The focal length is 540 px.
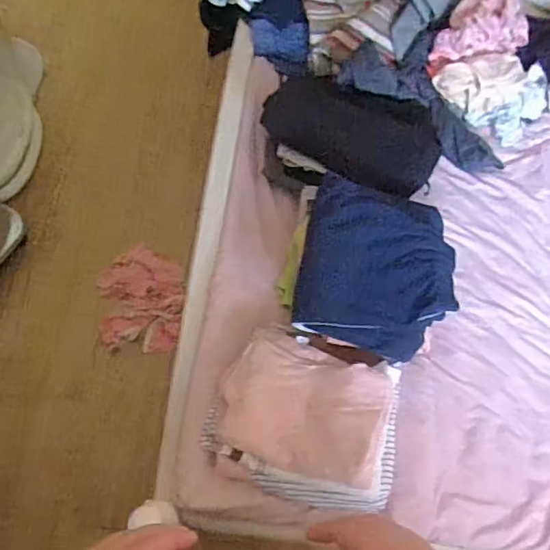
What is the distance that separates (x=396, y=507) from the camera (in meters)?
0.820

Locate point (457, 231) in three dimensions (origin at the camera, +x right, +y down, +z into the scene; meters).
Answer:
(0.358, -0.085, 1.058)

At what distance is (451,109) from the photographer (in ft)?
3.839

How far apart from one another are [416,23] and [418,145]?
1.018ft

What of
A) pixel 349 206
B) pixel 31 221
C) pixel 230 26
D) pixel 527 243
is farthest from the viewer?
pixel 31 221

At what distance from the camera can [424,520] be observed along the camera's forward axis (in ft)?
2.673

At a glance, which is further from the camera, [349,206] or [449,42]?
[449,42]

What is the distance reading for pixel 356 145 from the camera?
105.6cm

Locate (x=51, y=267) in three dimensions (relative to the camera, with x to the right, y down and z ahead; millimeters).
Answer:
(-559, -18, 1348)

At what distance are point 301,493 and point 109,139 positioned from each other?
118.8cm

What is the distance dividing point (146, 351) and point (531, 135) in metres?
1.005

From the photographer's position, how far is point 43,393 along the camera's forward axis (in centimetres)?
128.6

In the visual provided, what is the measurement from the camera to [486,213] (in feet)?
3.528

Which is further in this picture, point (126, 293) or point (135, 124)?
point (135, 124)

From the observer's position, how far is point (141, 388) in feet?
4.226

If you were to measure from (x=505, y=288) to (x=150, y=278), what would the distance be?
0.814 meters

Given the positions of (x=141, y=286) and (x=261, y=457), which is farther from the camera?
(x=141, y=286)

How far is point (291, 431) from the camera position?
32.00 inches

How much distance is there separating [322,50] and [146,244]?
645 mm

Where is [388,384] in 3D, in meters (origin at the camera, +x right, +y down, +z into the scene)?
(0.179, 0.173, 0.850)

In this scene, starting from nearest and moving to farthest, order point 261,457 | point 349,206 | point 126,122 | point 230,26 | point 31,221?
point 261,457, point 349,206, point 230,26, point 31,221, point 126,122

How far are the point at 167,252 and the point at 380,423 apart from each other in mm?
765

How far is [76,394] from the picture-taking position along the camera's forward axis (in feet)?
4.221
